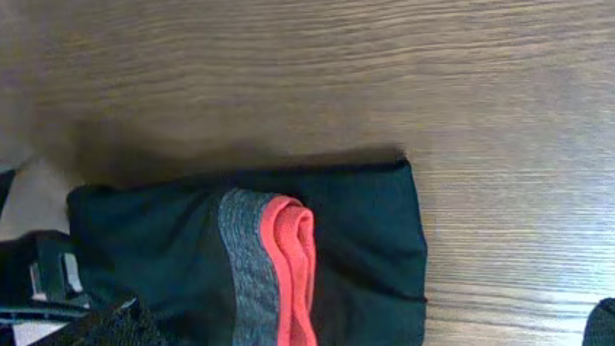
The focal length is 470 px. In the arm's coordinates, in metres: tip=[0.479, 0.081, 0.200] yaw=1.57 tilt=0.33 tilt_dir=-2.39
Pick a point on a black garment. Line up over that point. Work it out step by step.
Black garment: at (153, 255)
Spot straight below the gripper: (444, 147)
Gap right in the picture ~ -0.189 m
Gap up in the picture ~ -0.077 m
Picture right, in the arm's axes = (cos(yaw), sin(yaw)) = (cos(1.57), sin(1.57)) = (0.001, 1.000)
Picture up, in the arm's axes = (-sin(yaw), cos(yaw)) = (-1.000, 0.001)
Move = gap right * picture right + gap up * picture up = -0.189 * (0.001, 1.000) + (-0.077) * (-1.000, 0.001) = (0.077, -0.189) m
Target = tip + move = (0.479, 0.081) + (0.077, -0.189) = (0.556, -0.108) m
Distance to move = sqrt(0.077**2 + (-0.189)**2) = 0.204 m
Lined up before moving (within 0.02 m)? 0.204 >= 0.02, so no
